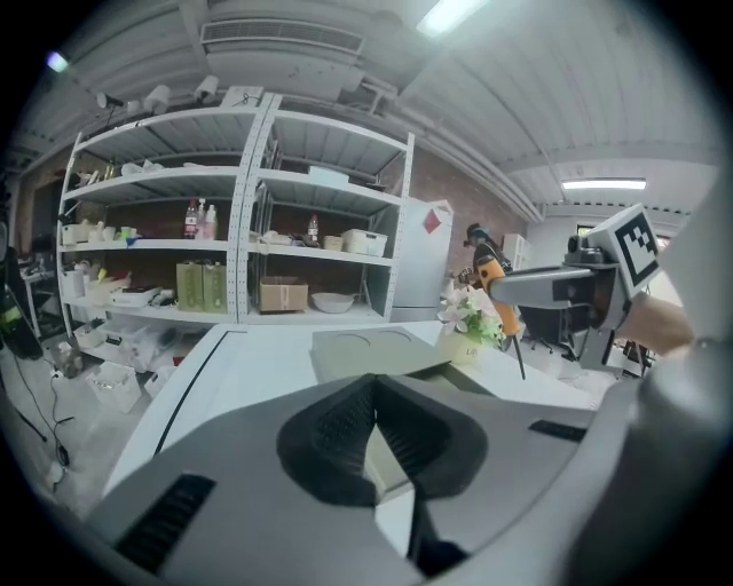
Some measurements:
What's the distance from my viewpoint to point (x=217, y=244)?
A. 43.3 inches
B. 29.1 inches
B

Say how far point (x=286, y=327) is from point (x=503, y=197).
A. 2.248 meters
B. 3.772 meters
B

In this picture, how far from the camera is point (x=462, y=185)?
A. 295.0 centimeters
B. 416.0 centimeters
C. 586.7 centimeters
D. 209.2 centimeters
D

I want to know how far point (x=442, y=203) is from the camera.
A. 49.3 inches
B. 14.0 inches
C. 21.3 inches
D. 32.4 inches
A

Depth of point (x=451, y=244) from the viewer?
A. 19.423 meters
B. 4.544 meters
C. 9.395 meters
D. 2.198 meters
D

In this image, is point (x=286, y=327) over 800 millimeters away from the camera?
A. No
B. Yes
A

